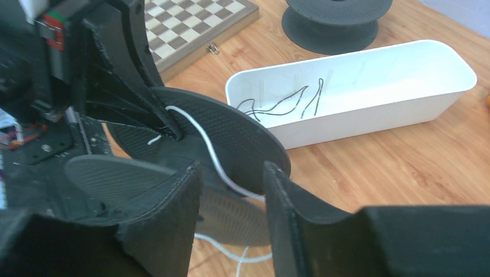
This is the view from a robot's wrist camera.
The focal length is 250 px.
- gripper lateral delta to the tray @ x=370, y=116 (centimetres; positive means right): 17.7
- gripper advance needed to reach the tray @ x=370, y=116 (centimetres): 15.4
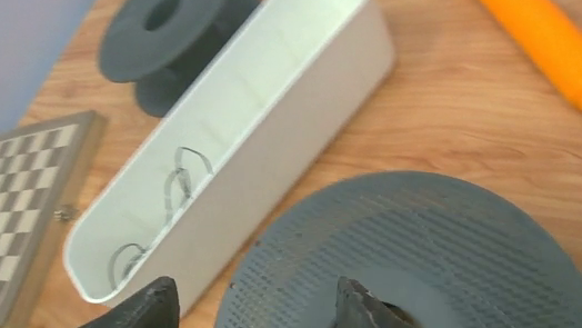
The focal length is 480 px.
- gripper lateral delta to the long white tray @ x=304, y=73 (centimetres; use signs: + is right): 3.1
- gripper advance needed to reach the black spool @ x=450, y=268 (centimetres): 5.3
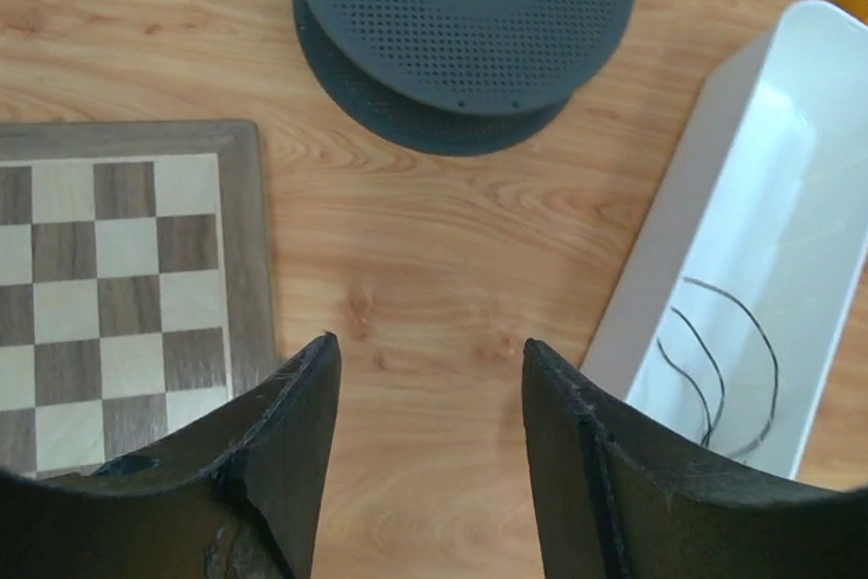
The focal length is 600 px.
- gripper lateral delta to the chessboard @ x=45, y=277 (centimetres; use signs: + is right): -19.5
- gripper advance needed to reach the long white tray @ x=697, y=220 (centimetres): 14.7
